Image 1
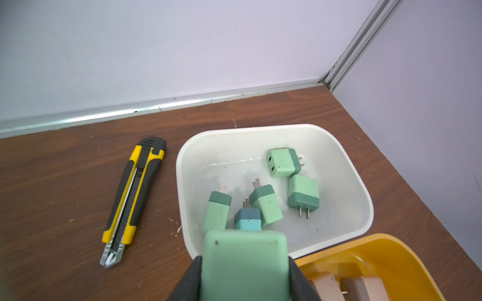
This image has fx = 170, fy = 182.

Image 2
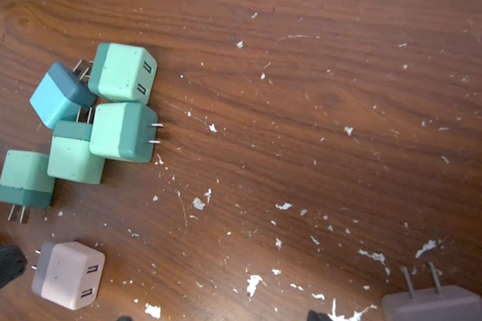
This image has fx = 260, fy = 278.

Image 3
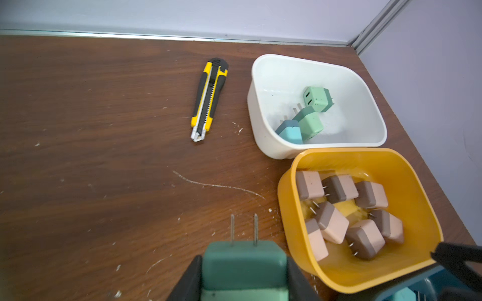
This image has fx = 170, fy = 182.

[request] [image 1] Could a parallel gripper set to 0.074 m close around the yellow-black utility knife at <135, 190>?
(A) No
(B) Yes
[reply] B
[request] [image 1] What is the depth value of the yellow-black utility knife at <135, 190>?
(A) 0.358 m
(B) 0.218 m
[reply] B
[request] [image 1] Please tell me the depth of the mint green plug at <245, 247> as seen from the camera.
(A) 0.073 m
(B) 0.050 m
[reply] A
